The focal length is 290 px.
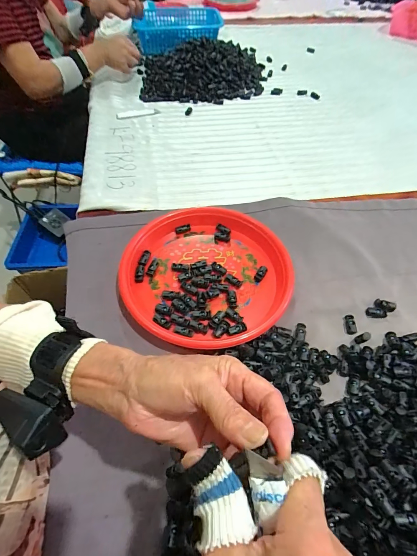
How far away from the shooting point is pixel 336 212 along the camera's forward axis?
0.554 metres

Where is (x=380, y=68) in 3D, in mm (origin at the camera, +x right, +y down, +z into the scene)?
(549, -668, 934)

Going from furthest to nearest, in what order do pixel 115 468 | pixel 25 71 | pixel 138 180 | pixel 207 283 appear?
pixel 25 71, pixel 138 180, pixel 207 283, pixel 115 468

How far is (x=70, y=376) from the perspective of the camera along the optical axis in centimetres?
23.8

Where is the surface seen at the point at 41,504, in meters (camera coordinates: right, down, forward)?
(-0.163, 0.220, 0.285)

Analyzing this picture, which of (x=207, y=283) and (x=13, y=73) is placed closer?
(x=207, y=283)

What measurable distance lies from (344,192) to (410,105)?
1.531ft

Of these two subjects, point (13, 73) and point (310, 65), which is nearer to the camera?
point (13, 73)

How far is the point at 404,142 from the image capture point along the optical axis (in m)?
0.724

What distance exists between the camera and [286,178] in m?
0.624

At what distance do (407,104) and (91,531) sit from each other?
1.133 meters

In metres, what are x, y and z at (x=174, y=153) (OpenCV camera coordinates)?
(-0.077, -0.285, 0.670)

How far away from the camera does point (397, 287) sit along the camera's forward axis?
46.5cm

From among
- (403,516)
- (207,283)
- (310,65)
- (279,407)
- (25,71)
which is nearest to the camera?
(279,407)

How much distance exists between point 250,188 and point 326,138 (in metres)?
0.282

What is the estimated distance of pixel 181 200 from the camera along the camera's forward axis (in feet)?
1.883

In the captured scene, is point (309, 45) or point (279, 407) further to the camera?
point (309, 45)

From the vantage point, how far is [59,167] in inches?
38.34

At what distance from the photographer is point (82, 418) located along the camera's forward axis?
342mm

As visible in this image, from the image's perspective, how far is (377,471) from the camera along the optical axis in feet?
0.930

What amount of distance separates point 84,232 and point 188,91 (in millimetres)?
547

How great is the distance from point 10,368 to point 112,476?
16.0 centimetres

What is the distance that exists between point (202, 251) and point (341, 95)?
2.348ft
